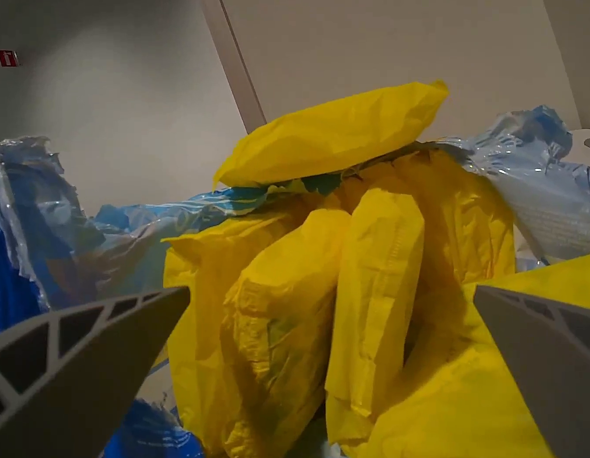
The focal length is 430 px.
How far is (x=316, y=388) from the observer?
14.9cm

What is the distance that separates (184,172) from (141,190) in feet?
1.181

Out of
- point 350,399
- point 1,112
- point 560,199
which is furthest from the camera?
point 1,112

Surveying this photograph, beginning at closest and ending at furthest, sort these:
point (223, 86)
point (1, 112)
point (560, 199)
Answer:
point (560, 199)
point (223, 86)
point (1, 112)

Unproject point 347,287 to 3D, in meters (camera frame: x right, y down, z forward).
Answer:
(0.016, 0.018, 0.131)

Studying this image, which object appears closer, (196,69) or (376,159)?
(376,159)

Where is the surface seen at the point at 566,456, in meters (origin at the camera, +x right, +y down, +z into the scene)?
(0.050, 0.044, 0.073)

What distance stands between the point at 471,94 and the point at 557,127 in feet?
1.420

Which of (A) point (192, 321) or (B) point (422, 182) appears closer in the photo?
(A) point (192, 321)

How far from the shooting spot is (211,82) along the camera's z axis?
2.385 m

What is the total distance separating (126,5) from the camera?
2.391 meters

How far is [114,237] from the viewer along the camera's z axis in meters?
0.166

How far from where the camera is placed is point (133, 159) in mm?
2722

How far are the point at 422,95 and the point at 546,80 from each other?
47.6 cm

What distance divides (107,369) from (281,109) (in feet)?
1.996

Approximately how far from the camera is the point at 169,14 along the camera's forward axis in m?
2.326

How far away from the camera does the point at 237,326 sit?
0.134 m

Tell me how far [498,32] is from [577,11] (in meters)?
0.132

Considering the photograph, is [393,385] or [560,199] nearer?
[393,385]

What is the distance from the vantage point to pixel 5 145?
147mm

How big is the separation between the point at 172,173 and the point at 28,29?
1477mm

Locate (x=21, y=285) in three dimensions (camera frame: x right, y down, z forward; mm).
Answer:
(-91, 20, 139)

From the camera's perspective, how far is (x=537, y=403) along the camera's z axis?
3.23 inches
